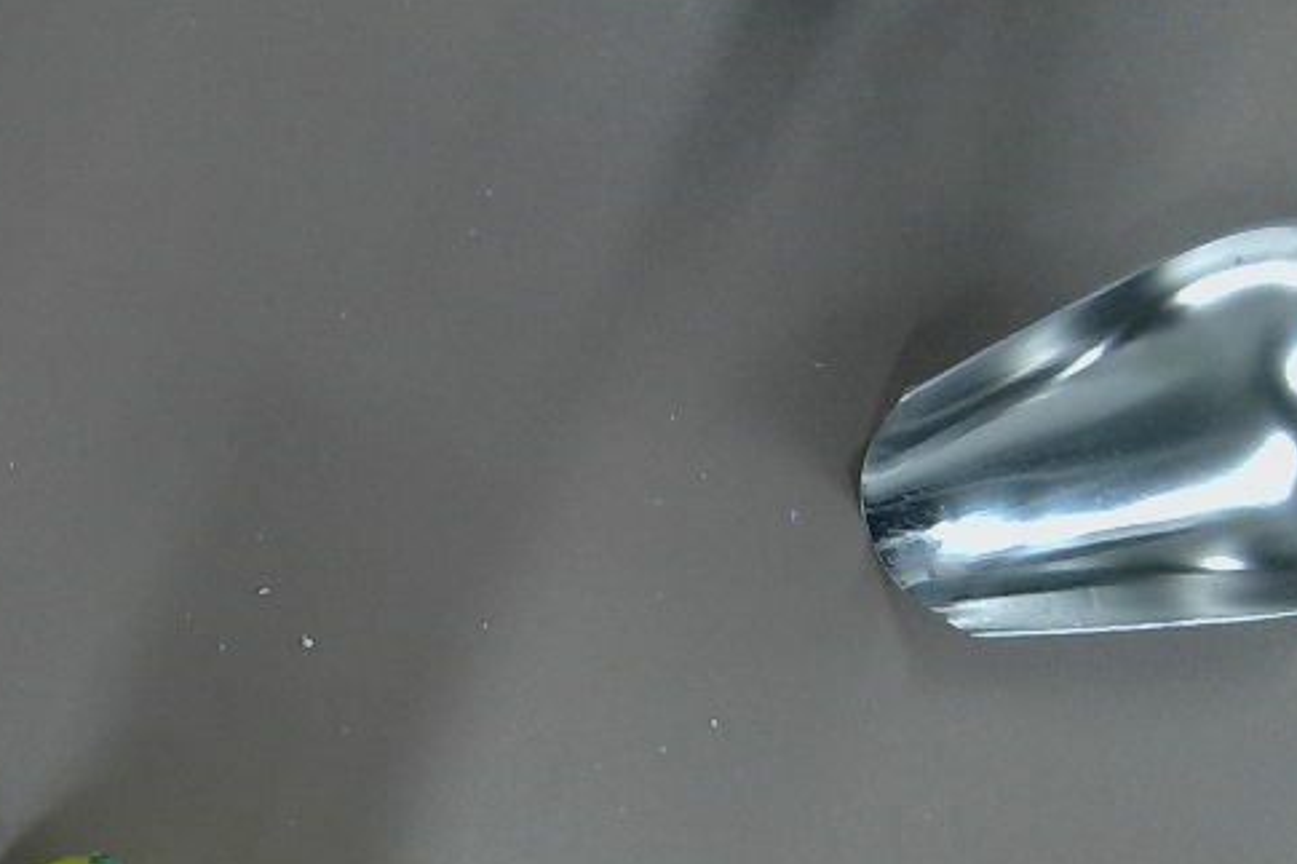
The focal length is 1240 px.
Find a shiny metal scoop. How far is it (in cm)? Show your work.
Pixel: (1119, 472)
Opposite edges: (1090, 297), (1114, 630)
Size in the image = sqrt((1114 - 1090)**2 + (630 - 297)**2) = 334 px
True size ~ 9.0 cm
Distance from the camera = focal length * true size / size in the image = 1240 * 9.0 / 334 = 33.4 cm
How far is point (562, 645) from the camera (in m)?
0.35
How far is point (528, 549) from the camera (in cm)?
35.2
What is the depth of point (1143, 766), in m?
0.34
